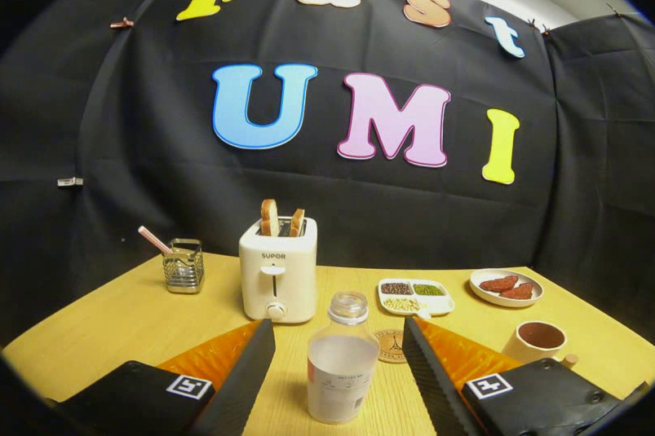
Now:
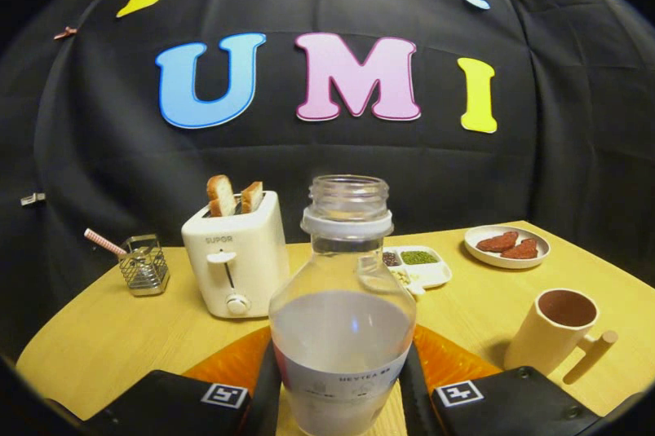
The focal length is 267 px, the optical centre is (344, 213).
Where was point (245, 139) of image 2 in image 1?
[286, 166]
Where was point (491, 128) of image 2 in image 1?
[509, 179]
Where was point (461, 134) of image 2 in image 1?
[480, 183]
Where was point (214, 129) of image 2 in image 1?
[260, 152]
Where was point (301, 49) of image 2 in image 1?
[348, 88]
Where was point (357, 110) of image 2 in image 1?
[391, 153]
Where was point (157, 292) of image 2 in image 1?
[194, 292]
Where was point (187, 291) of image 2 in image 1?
[224, 294]
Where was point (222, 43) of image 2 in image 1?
[277, 70]
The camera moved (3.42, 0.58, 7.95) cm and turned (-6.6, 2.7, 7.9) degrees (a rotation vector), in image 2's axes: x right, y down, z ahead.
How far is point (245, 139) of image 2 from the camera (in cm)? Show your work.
Same point in image 1: (286, 166)
Lens distortion: too large to triangulate
Depth by eye ≈ 61.7 cm
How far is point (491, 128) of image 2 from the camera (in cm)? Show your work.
Same point in image 1: (509, 179)
Lens distortion: too large to triangulate
Depth by eye ≈ 78.1 cm
